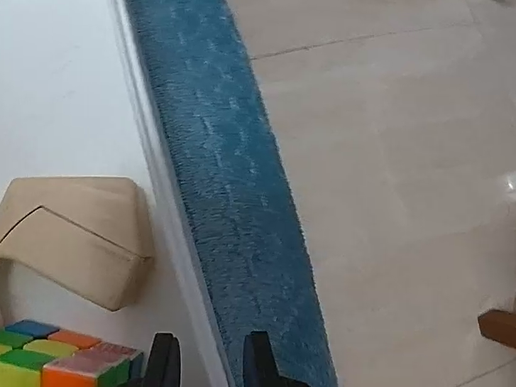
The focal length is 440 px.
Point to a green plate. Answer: Not in view
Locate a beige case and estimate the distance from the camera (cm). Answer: (74, 247), 14.9 cm
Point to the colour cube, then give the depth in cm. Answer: (35, 385), 11.8 cm
